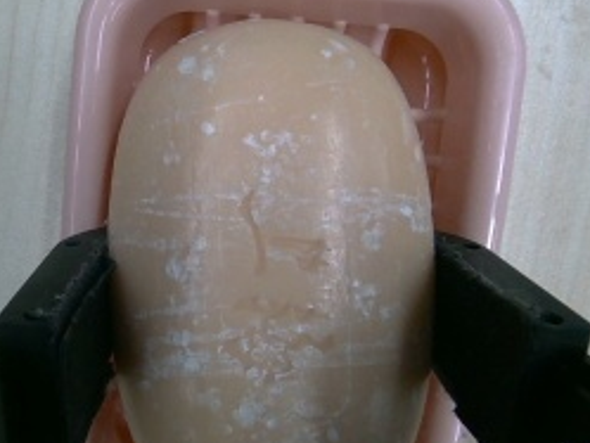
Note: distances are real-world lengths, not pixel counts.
point (328, 3) distance from point (74, 131)	2.3 inches
direct distance point (316, 171)–point (74, 342)	1.6 inches
3D dist point (88, 268) to point (140, 354)	0.6 inches
